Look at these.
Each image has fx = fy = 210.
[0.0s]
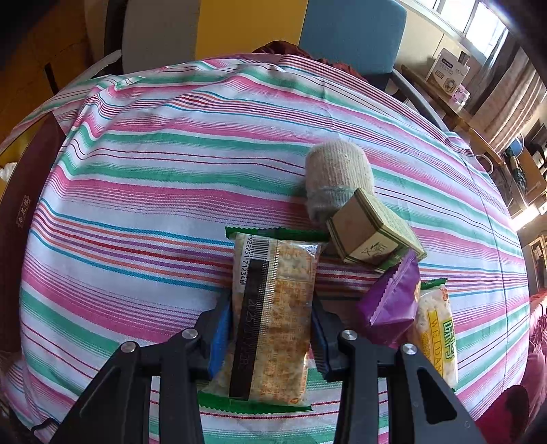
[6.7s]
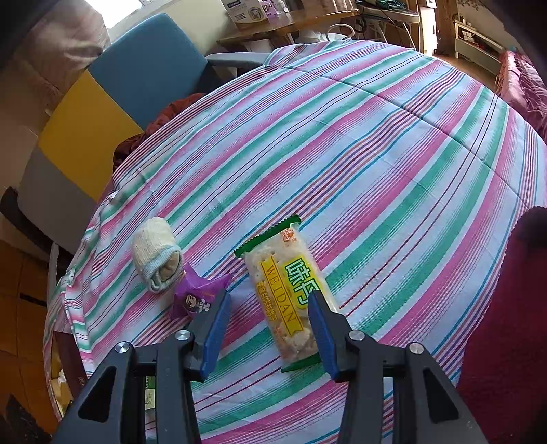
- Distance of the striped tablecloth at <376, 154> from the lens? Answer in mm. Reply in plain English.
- The estimated depth of the striped tablecloth at <376, 154> from the camera is 173 mm.
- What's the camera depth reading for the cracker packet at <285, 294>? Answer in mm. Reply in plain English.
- The z-distance from the camera to the cracker packet at <285, 294> is 136 mm.
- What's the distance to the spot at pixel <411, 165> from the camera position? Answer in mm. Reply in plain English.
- In this image, the depth of the spot at pixel <411, 165> is roughly 153 mm.
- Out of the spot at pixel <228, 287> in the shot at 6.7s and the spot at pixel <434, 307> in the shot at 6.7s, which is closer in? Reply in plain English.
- Between the spot at pixel <228, 287> in the shot at 6.7s and the spot at pixel <434, 307> in the shot at 6.7s, the lens is nearest to the spot at pixel <434, 307> in the shot at 6.7s.
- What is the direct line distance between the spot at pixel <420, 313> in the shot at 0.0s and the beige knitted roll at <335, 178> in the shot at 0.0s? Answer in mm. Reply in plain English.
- Taking depth into account, the spot at pixel <420, 313> in the shot at 0.0s and the beige knitted roll at <335, 178> in the shot at 0.0s are 113 mm apart.
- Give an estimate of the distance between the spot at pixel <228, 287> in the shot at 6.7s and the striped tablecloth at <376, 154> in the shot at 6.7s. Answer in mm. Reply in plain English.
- The real-world distance between the spot at pixel <228, 287> in the shot at 6.7s and the striped tablecloth at <376, 154> in the shot at 6.7s is approximately 188 mm.
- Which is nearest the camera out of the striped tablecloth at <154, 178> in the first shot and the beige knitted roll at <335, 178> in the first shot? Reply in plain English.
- The striped tablecloth at <154, 178> in the first shot and the beige knitted roll at <335, 178> in the first shot differ in depth, and the closer of them is the beige knitted roll.
